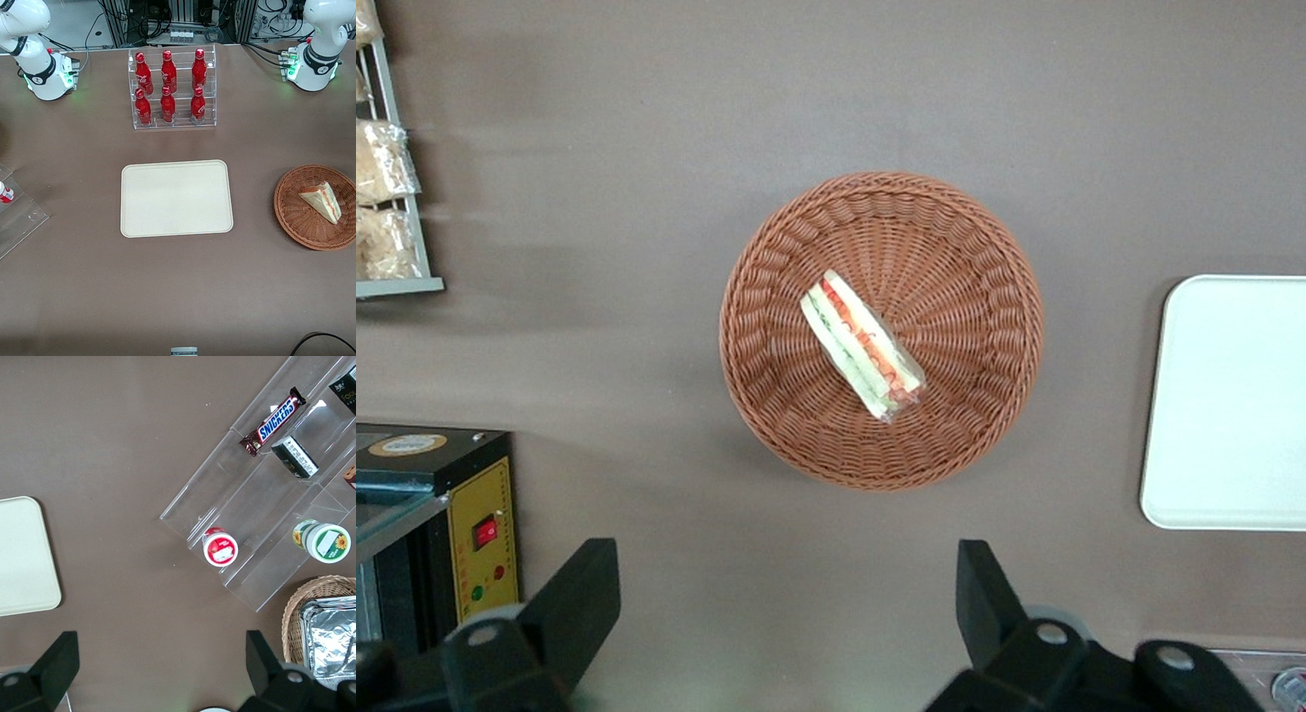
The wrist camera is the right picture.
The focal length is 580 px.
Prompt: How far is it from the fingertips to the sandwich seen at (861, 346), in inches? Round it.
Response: Approx. 13 in

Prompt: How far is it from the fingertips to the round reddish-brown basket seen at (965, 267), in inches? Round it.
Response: Approx. 17 in

